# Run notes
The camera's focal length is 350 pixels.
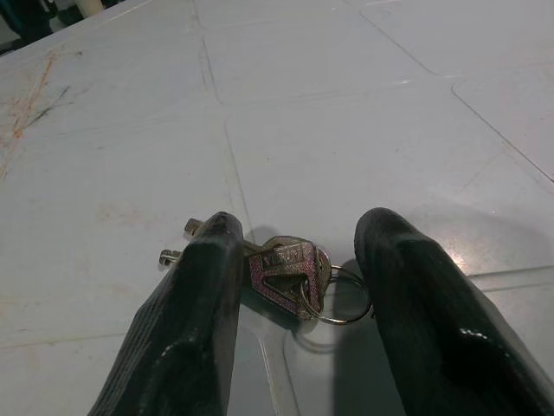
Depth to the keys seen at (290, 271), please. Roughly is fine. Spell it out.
Eleven centimetres.

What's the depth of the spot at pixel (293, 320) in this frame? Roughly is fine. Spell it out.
Ten centimetres.

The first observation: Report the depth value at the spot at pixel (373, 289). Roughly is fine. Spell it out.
Nine centimetres.

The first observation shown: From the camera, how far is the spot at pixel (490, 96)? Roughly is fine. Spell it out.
Seventeen centimetres.

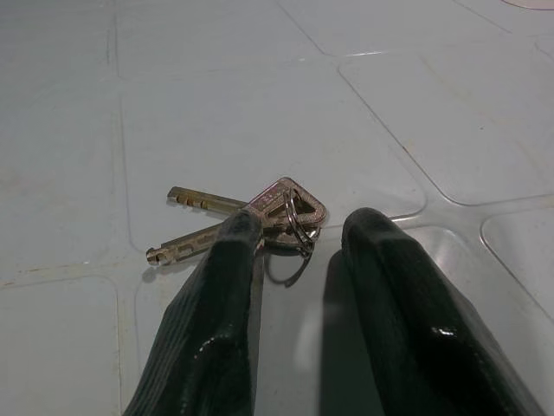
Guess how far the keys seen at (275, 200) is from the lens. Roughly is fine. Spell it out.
Twelve centimetres.

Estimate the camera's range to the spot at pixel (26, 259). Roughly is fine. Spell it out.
Twelve centimetres.

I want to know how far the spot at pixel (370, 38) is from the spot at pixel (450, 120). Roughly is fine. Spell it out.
Nine centimetres.

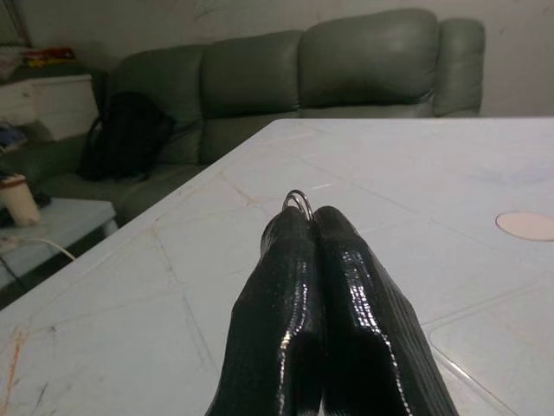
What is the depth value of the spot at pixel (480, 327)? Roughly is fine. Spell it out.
Twenty-one centimetres.

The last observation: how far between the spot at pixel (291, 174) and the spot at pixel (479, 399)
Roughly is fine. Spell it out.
Thirty-four centimetres.

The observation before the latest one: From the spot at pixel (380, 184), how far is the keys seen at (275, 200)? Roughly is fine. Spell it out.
Four centimetres.

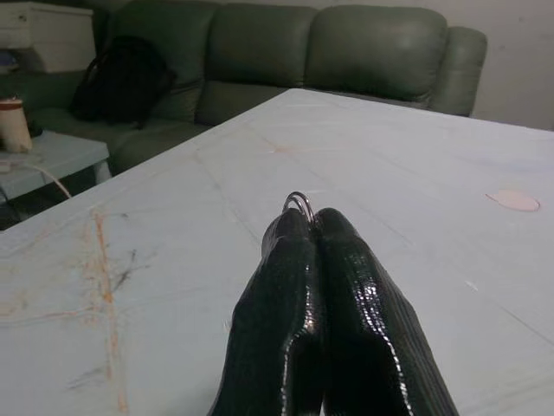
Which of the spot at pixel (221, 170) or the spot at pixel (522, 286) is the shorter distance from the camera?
The spot at pixel (522, 286).

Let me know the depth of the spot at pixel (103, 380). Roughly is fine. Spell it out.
Seventeen centimetres.

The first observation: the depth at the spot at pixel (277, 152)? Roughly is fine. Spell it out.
Sixteen centimetres.

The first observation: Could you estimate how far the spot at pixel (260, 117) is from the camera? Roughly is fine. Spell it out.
Eighteen centimetres.

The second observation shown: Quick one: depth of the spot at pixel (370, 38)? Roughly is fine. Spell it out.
Twenty-two centimetres.

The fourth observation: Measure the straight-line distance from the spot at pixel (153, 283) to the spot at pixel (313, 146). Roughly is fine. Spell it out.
Thirty-one centimetres.

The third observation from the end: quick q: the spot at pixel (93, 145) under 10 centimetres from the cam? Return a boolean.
False

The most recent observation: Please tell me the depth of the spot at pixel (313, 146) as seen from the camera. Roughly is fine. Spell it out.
Forty-seven centimetres.

